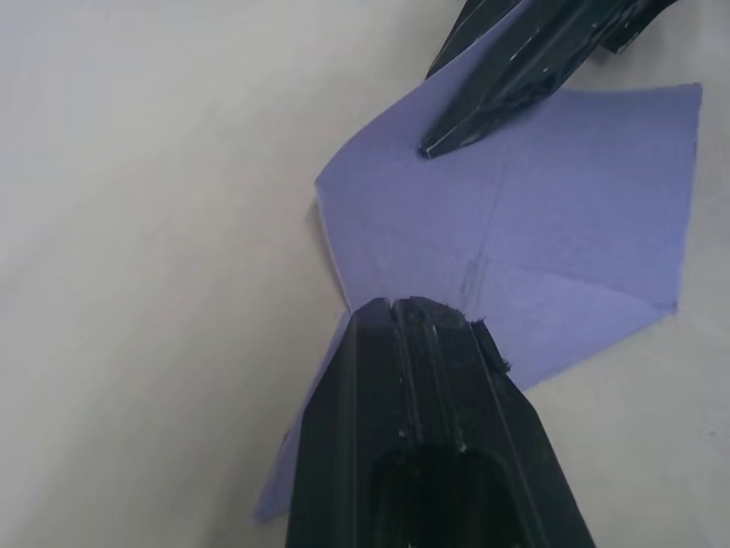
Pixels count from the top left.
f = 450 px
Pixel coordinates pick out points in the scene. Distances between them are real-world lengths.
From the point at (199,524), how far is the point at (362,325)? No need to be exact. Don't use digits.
Two inches
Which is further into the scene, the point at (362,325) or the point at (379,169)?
The point at (379,169)
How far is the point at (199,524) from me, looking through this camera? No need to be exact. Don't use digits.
Three inches
